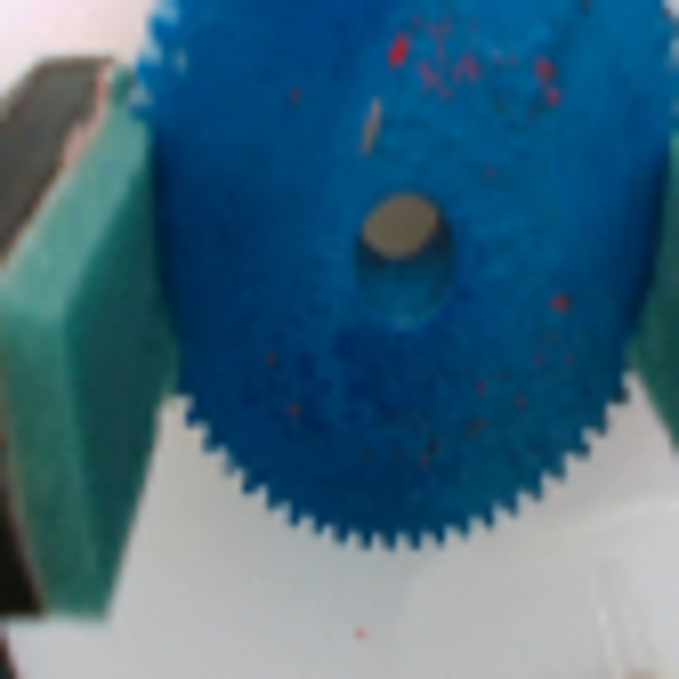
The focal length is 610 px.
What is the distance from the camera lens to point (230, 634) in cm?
21.6

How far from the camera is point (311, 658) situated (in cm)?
22.1

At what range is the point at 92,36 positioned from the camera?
157 mm

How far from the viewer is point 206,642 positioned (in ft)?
0.712

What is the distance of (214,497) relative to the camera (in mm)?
195

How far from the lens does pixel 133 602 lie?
0.689ft

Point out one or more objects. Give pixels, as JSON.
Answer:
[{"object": "blue gear", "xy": [400, 262]}]

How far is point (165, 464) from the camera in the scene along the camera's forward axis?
0.631 feet
